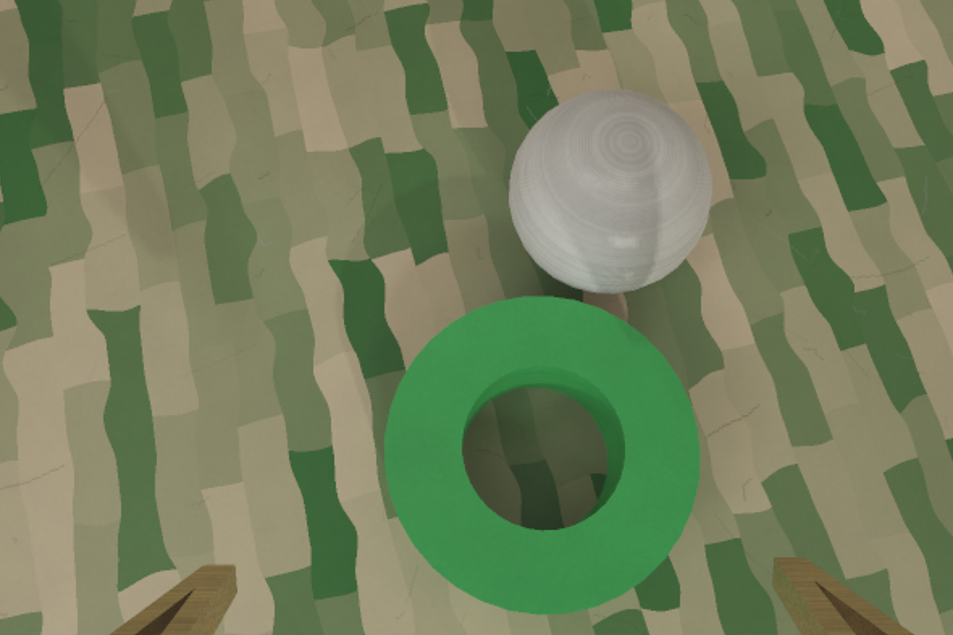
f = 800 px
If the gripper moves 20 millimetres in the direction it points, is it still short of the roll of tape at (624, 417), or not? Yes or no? yes
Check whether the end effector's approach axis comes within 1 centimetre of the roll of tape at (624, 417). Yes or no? no
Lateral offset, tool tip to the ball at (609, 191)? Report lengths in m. right 0.02 metres
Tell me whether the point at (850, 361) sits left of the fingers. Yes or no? no
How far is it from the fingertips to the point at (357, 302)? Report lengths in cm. 8 centimetres
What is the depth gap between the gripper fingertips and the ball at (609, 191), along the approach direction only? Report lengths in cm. 4 centimetres
